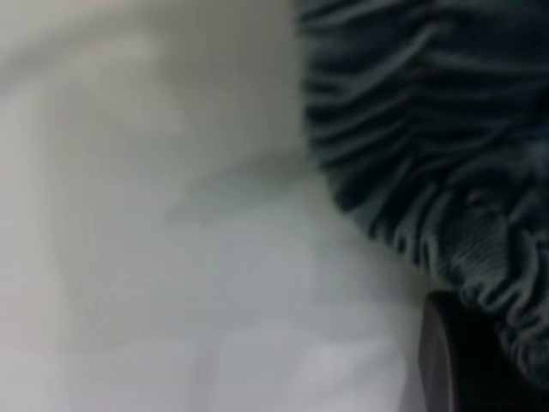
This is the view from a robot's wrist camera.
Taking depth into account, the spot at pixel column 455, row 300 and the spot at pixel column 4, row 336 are 4.2 inches apart.
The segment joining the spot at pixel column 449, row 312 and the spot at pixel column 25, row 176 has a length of 3.8 inches.
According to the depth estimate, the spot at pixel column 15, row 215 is 4.6 inches from the camera.
